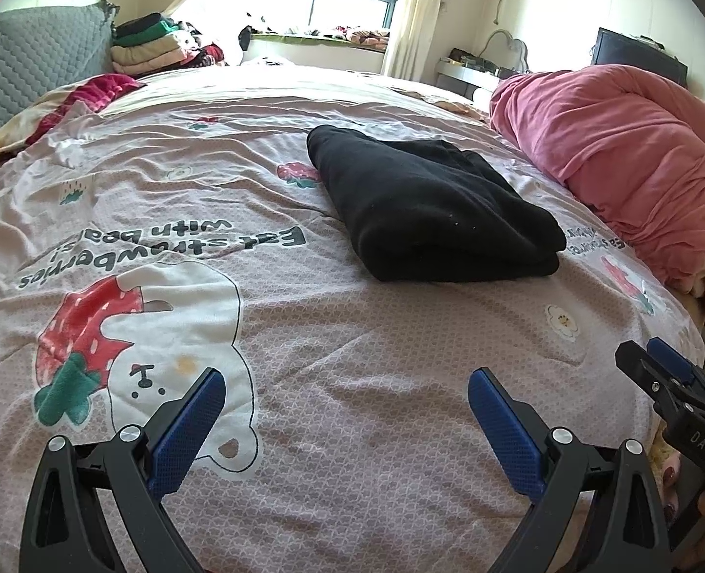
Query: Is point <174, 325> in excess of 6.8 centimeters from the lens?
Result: Yes.
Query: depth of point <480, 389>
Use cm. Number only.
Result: 10.2
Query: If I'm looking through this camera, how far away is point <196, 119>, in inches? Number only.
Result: 17.2
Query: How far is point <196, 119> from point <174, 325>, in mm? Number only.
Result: 474
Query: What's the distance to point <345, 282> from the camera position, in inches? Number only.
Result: 8.0
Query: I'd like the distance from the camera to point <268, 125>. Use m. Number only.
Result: 0.451
